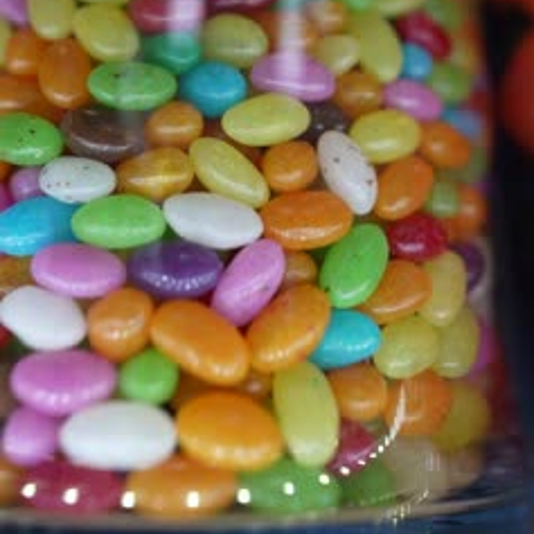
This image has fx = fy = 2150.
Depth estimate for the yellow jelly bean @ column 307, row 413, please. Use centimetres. 35.3 cm
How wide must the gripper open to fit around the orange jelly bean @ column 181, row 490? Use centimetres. 1.0 cm
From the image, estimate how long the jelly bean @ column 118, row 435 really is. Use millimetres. 18 mm
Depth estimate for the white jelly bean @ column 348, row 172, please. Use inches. 14.9 in
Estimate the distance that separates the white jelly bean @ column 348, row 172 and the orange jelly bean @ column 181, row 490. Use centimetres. 6.5 cm
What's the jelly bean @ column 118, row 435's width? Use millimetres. 11 mm
